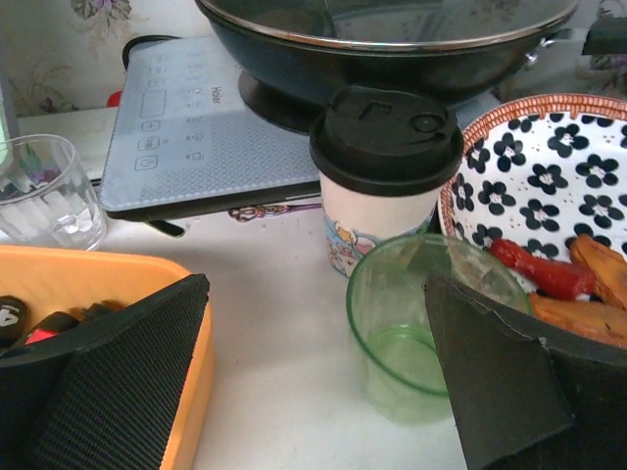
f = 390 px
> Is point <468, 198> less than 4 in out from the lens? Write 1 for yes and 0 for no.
0
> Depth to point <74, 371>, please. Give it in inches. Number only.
2.8
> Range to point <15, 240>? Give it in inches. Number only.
11.1
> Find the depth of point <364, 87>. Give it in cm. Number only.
22.8
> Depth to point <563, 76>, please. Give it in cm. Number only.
39.3
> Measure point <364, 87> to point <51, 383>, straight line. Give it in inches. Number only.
8.4
